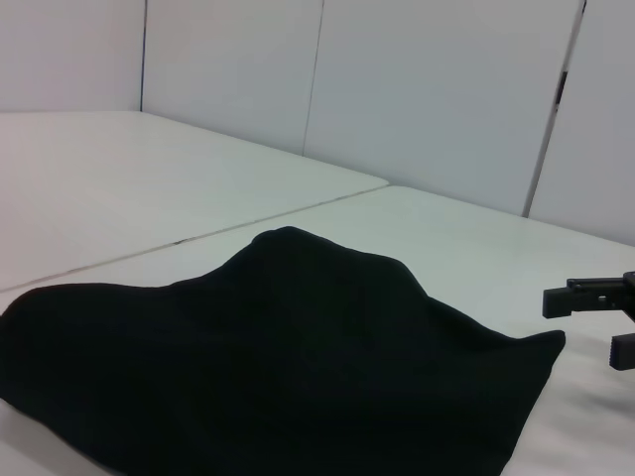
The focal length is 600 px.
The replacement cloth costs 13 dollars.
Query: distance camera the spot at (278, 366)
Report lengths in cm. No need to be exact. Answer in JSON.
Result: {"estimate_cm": 36}
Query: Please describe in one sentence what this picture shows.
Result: A piece of black fabric lies on a white surface in front of white upright panels, with part of a dark gripper visible at the right edge.
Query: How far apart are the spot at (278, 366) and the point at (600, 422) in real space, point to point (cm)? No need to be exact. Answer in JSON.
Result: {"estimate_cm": 20}
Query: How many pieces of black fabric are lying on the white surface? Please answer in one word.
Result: One
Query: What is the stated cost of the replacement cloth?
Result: 13 dollars
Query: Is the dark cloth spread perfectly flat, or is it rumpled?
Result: It is rumpled.
